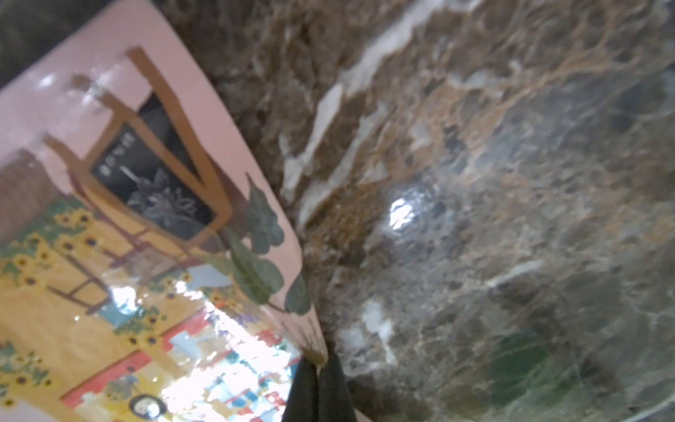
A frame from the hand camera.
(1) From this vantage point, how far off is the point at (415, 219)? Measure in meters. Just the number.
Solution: 0.079
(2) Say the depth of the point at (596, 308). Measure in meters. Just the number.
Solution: 0.100
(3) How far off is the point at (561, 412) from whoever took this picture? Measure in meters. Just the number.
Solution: 0.124
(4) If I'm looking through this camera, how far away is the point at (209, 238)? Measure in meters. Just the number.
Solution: 0.070
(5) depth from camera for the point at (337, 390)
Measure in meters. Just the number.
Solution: 0.077
